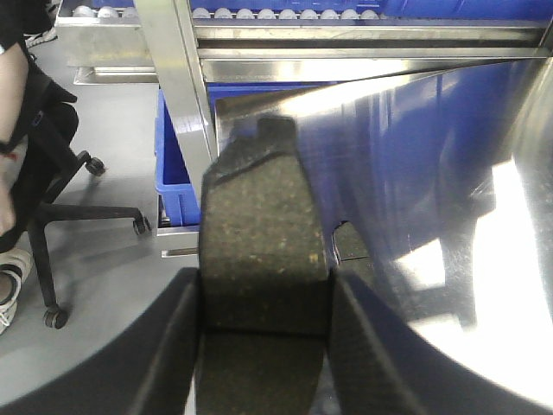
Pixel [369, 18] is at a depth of 71.5 cm.
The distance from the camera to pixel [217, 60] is 61.1 cm.
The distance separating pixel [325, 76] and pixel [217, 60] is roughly 16.8 cm.
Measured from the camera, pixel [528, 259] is 46.1 cm away.
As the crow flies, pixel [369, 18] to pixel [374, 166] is 30.2 cm.
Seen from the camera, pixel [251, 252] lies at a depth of 10.7 cm.
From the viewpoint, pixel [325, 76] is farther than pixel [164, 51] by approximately 9.0 cm.
